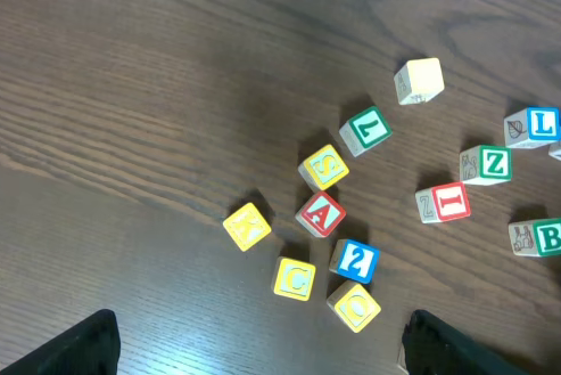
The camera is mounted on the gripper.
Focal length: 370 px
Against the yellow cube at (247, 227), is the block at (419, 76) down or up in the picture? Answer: Up
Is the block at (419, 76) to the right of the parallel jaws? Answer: Yes
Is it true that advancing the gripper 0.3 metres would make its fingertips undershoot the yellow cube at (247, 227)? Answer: No
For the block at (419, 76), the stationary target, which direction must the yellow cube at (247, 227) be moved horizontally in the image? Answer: Right
